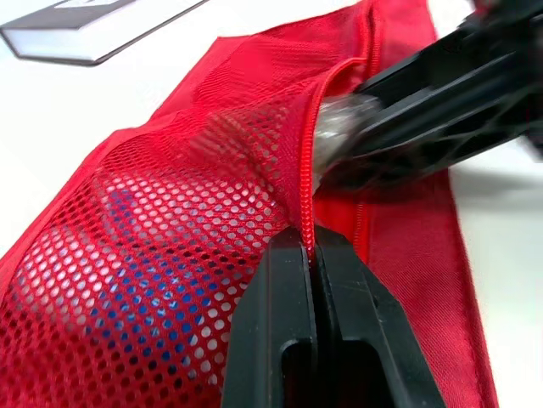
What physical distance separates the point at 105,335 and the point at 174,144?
88mm

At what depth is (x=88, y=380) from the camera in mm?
87

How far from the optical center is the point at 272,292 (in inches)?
2.48

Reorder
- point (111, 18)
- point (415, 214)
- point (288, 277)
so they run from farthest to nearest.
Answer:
1. point (111, 18)
2. point (415, 214)
3. point (288, 277)

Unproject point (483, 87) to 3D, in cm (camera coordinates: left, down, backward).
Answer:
(-6.3, -3.6, -10.0)

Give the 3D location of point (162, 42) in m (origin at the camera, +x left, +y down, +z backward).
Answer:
(0.121, -0.178, -0.361)

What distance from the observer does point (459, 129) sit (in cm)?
10.5

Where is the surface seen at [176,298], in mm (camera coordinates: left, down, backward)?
(28, 26, -95)

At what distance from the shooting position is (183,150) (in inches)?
5.77

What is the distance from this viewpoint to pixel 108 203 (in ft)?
0.425

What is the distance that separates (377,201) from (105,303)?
97mm

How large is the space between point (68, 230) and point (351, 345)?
0.365 ft

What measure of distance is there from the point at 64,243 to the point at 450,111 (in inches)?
5.40

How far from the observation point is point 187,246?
0.109 metres

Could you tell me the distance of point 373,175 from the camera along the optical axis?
11.8 cm

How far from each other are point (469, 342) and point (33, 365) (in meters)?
0.121

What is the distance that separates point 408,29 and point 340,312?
0.236m

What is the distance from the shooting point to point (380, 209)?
12.3 centimetres

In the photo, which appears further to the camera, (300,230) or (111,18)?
(111,18)

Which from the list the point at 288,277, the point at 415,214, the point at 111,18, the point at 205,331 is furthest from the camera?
the point at 111,18

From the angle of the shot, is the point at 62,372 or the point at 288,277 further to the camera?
the point at 62,372

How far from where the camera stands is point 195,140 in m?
0.148
